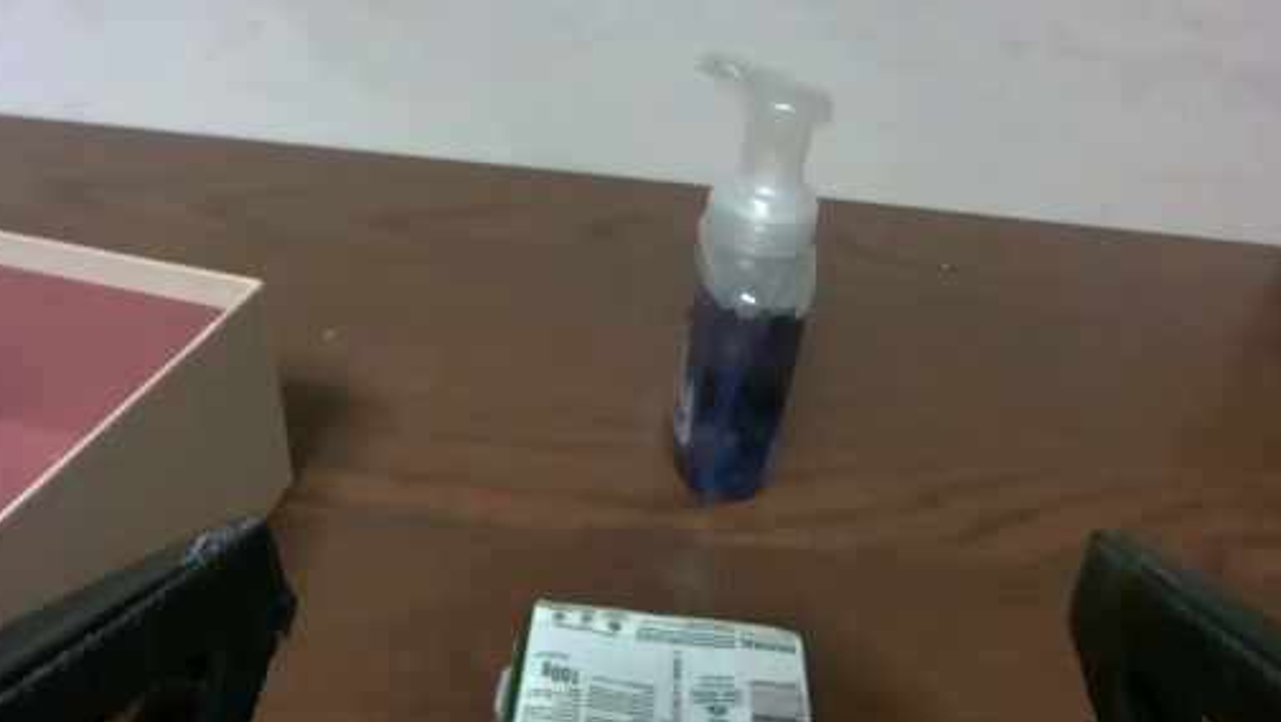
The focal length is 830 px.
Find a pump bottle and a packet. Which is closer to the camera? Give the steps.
Pump bottle: pixel (743, 357), depth ≈ 30.9 cm
Packet: pixel (662, 685), depth ≈ 24.1 cm
Compare the depths: 24.1 < 30.9
Answer: packet
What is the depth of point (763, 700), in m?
0.24
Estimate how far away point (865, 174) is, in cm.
62.5
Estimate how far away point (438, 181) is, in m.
0.58
